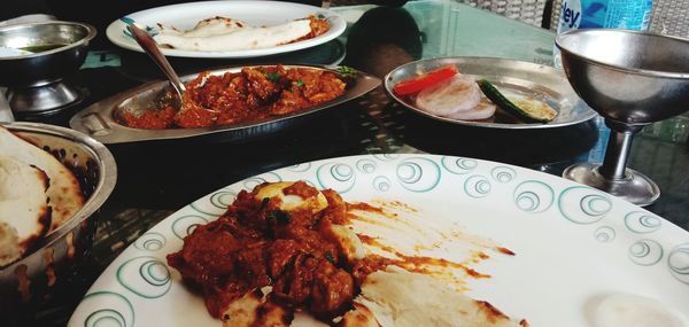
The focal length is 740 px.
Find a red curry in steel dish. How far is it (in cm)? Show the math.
Pixel: (241, 98)
Edge pixels: (117, 118), (342, 79)
Span in the image = sqrt((342 - 117)^2 + (118 - 79)^2) = 228 px
True span: about 19.0 cm
Depth = focal length * true span / span in the image = 740 * 19.0 / 228 = 61.7 cm
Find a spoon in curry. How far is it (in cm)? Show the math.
Pixel: (157, 59)
Edge pixels: (132, 23), (183, 93)
Span in the image = sqrt((183 - 132)^2 + (93 - 23)^2) = 87 px
True span: about 7.4 cm
Depth = focal length * true span / span in the image = 740 * 7.4 / 87 = 62.9 cm
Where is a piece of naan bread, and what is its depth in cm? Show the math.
Pixel: (232, 36)
Edge pixels: (154, 39), (310, 31)
Span in the image = sqrt((310 - 154)^2 + (39 - 31)^2) = 156 px
True span: about 16.1 cm
Depth = focal length * true span / span in the image = 740 * 16.1 / 156 = 76.4 cm
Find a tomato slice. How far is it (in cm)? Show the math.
Pixel: (425, 80)
Edge pixels: (393, 91), (458, 69)
Span in the image = sqrt((458 - 393)^2 + (91 - 69)^2) = 69 px
True span: about 5.9 cm
Depth = focal length * true span / span in the image = 740 * 5.9 / 69 = 63.3 cm
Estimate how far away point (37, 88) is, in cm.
61.8
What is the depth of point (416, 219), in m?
0.492
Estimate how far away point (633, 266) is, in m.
0.451
